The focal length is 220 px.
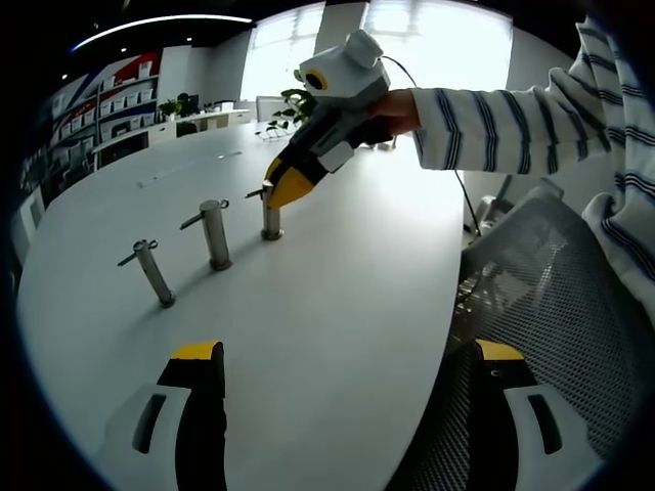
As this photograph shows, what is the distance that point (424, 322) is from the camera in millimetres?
183

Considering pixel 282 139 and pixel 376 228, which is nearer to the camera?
pixel 376 228

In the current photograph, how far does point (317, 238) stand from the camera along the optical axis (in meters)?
0.255

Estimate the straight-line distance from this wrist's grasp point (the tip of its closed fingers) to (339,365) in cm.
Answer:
3.6

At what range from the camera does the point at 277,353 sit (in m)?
0.139

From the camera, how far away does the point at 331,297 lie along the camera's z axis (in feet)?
0.627

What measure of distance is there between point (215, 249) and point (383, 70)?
0.232 m

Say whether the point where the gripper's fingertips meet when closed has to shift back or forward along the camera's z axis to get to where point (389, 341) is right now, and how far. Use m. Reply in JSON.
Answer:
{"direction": "forward", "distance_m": 0.048}

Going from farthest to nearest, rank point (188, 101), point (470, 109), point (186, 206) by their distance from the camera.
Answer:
1. point (188, 101)
2. point (186, 206)
3. point (470, 109)

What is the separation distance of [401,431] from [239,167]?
51.2cm

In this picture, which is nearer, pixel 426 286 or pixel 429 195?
pixel 426 286

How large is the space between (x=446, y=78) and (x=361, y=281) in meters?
2.570

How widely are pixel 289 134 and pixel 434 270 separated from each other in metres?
0.816

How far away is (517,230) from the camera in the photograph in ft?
0.709

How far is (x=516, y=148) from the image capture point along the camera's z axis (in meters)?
0.165

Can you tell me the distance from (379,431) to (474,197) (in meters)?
2.485

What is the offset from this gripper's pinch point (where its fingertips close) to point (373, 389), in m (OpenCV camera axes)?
(0.018, 0.040, 0.014)

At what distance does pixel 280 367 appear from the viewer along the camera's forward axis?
5.16 inches

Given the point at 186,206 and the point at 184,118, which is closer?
the point at 186,206

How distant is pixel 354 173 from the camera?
479 millimetres

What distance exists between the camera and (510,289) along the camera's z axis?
0.192m

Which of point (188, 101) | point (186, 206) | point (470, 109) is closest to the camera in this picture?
point (470, 109)

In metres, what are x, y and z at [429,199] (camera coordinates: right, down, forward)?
(0.190, -0.111, 0.440)

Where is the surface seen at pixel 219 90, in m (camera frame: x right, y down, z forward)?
(-2.684, -3.484, 3.160)

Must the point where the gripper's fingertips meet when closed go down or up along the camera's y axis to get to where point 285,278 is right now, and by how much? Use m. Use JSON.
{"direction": "up", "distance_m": 0.032}

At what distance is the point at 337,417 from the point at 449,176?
83.1cm

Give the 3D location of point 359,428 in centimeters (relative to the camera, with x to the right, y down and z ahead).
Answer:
(1.1, 11.5, 10.5)
